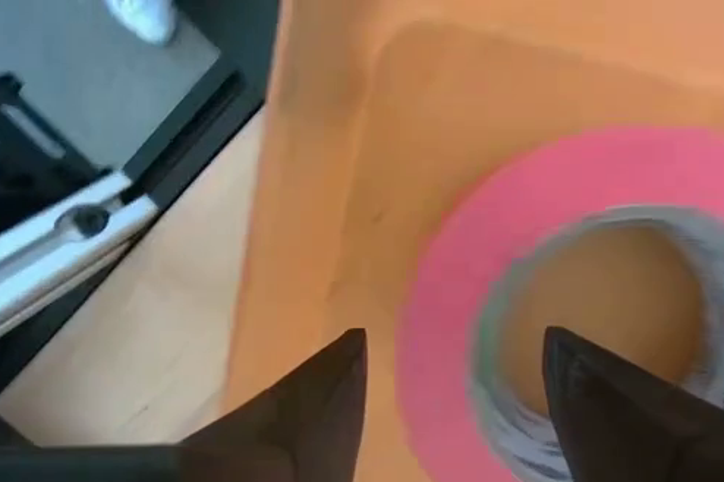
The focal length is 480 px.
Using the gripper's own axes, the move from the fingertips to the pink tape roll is 4.7 centimetres right, 4.0 centimetres up and 0.7 centimetres forward.
